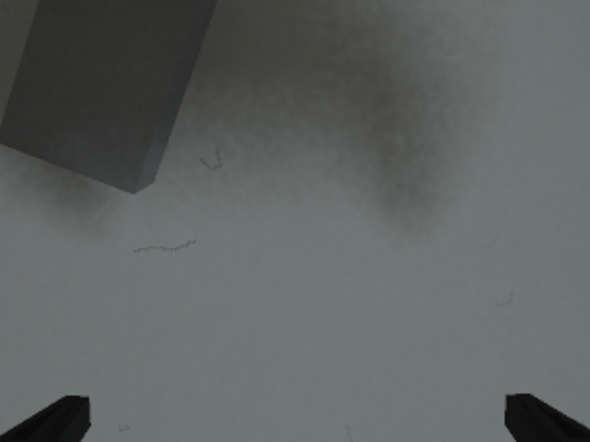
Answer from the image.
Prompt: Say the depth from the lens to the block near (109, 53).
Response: 175 millimeters

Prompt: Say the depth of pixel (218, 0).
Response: 194 millimeters

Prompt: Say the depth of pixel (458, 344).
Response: 211 millimeters

